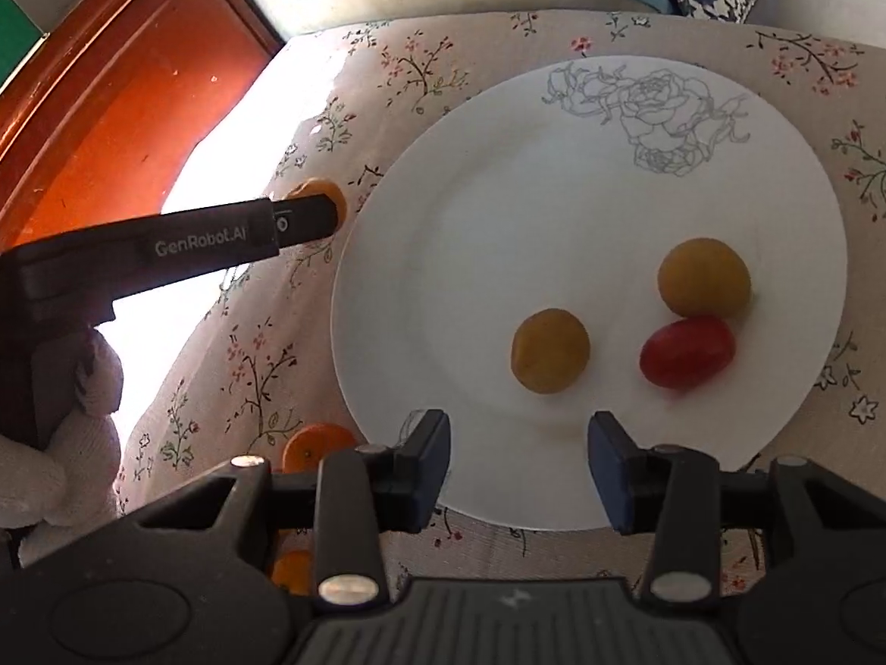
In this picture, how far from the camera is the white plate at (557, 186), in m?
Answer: 0.236 metres
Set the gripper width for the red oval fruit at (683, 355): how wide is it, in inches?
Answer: 0.8 inches
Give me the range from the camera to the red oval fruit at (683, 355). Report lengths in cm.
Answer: 16.6 centimetres
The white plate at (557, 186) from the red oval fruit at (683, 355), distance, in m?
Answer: 0.100 metres
